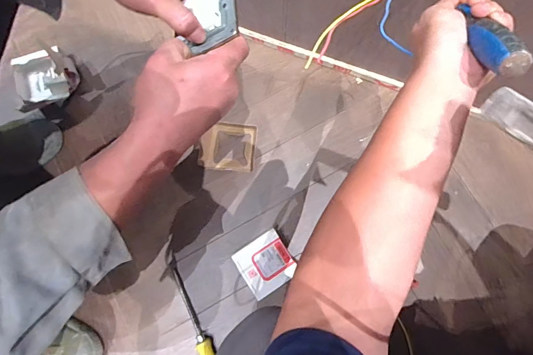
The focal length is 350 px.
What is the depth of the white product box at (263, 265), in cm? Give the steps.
Edge pixels: (251, 242), (281, 287)
Real size: about 10.6 cm
Size in the image = sqrt((281 - 251)^2 + (287 - 242)^2) = 54 px
Distance from the camera = focal length * real size / size in the image = 350 * 10.6 / 54 = 68.7 cm
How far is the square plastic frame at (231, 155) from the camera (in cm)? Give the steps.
Edge pixels: (199, 147), (255, 147)
Real size: about 11.7 cm
Size in the image = 255 - 199 = 56 px
Distance from the camera = focal length * real size / size in the image = 350 * 11.7 / 56 = 73.1 cm
